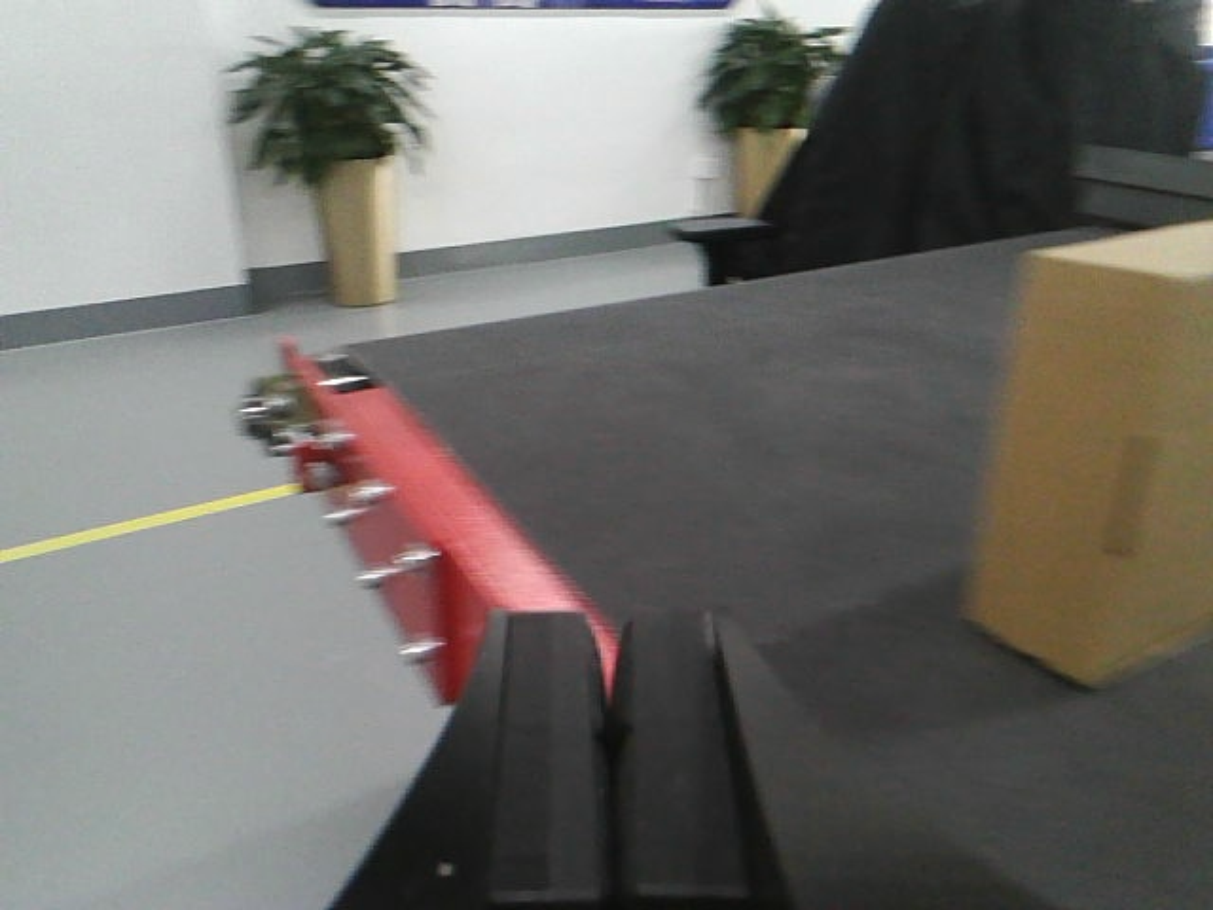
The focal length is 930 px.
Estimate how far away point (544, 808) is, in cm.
8.3
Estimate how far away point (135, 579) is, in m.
1.892
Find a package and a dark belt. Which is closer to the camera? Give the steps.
Package: pixel (1109, 476), depth: about 34.0 cm
Dark belt: pixel (760, 418), depth: about 65.4 cm
Compare the depths: 34.0 < 65.4
Closer to the camera: package
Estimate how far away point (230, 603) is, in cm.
180.8
